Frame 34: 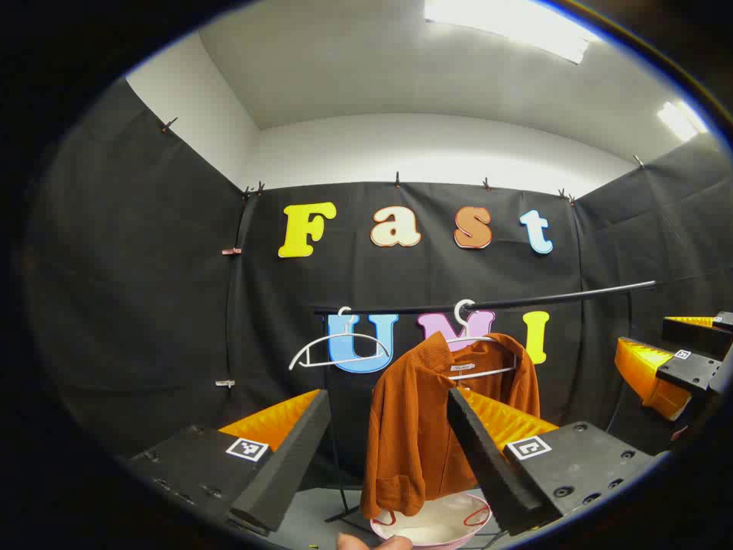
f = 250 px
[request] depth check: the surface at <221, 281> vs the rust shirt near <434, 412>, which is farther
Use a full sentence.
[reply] Between the surface at <221, 281> and the rust shirt near <434, 412>, the object deeper in the scene is the surface at <221, 281>.
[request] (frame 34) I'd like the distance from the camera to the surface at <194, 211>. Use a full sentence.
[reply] The scene depth at the surface at <194, 211> is 855mm.
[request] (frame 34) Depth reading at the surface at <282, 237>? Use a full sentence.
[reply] The surface at <282, 237> has a depth from the camera of 1180mm.
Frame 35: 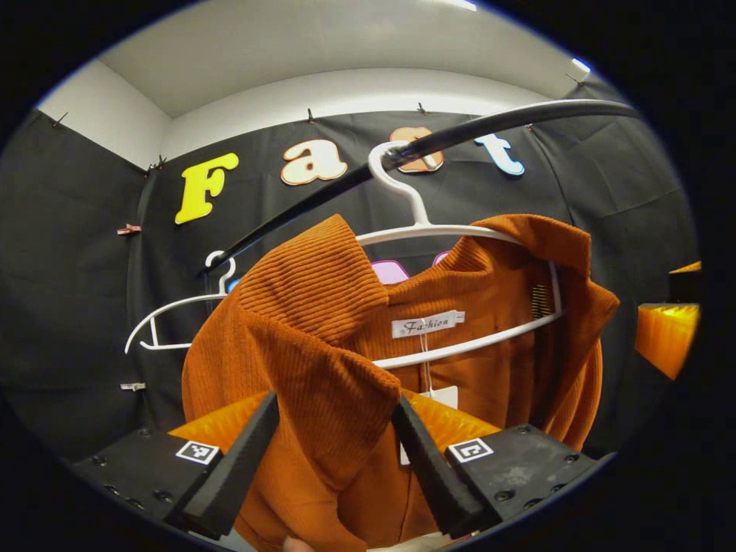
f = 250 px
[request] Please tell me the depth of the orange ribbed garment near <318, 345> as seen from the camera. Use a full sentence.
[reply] The estimated depth of the orange ribbed garment near <318, 345> from the camera is 120mm.
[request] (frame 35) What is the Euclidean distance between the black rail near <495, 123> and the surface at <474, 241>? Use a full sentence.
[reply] The distance of the black rail near <495, 123> from the surface at <474, 241> is about 114mm.
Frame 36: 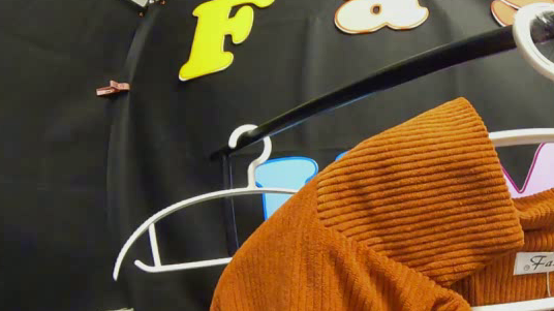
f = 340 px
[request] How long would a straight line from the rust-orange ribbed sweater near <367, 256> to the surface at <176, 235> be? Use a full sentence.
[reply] Between the rust-orange ribbed sweater near <367, 256> and the surface at <176, 235>, the distance is 830mm.
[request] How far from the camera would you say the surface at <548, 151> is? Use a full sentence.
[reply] The z-distance from the camera to the surface at <548, 151> is 506mm.
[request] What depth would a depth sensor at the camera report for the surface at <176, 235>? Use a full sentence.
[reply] The distance between the camera and the surface at <176, 235> comes out to 865mm.
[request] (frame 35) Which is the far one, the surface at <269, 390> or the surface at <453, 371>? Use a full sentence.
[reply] For the surface at <269, 390> versus the surface at <453, 371>, the deeper object is the surface at <453, 371>.
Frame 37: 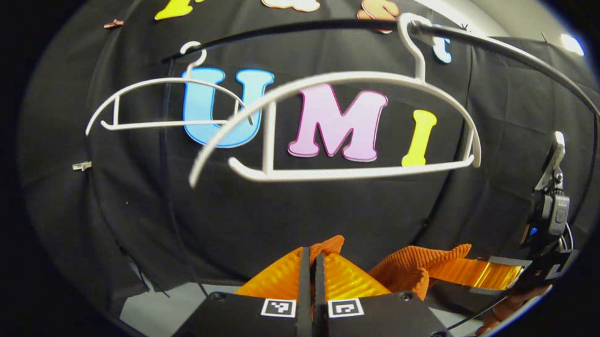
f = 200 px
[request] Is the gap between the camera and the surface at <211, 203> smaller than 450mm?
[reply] no
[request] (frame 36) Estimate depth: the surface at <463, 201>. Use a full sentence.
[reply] The camera is separated from the surface at <463, 201> by 114mm.
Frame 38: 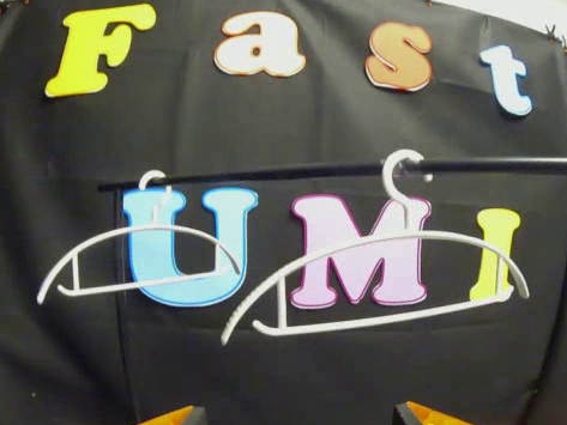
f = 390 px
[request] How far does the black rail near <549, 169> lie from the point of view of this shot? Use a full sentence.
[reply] The distance between the camera and the black rail near <549, 169> comes out to 306mm.
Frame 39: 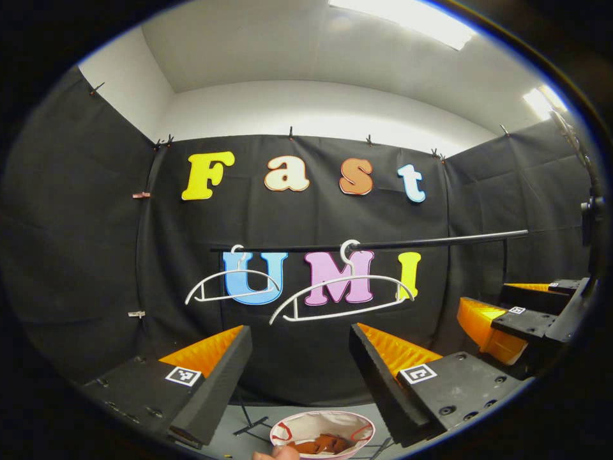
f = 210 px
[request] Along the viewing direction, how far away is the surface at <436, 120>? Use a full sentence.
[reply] The scene depth at the surface at <436, 120> is 1716mm.
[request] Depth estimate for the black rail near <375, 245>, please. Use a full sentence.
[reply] The black rail near <375, 245> has a depth from the camera of 438mm.
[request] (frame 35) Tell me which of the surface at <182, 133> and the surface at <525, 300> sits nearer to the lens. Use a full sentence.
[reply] Out of the surface at <182, 133> and the surface at <525, 300>, closest to the camera is the surface at <525, 300>.
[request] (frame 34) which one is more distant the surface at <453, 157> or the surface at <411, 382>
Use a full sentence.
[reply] Between the surface at <411, 382> and the surface at <453, 157>, the one that lies farther from the camera is the surface at <453, 157>.
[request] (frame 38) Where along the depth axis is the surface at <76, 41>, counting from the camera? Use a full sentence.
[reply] Looking through the camera, the surface at <76, 41> is about 862mm away.
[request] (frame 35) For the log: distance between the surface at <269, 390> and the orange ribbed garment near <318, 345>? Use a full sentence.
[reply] Going straight from the surface at <269, 390> to the orange ribbed garment near <318, 345> covers 42mm.
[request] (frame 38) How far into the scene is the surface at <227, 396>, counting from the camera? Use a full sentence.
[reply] The estimated depth of the surface at <227, 396> from the camera is 852mm.
